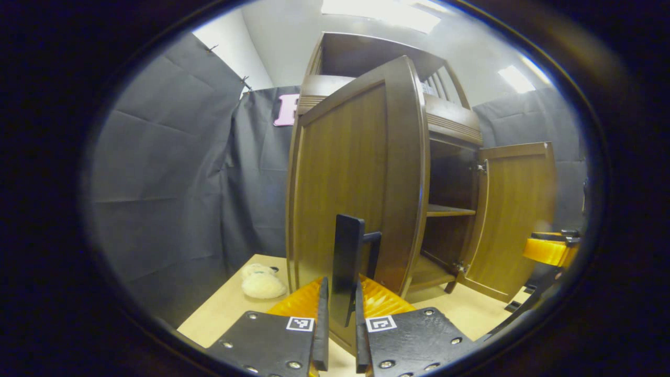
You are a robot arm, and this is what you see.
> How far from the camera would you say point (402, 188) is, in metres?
The depth is 0.099 m.
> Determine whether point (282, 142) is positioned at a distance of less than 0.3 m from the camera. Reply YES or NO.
NO
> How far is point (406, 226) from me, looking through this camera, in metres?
0.095 m.
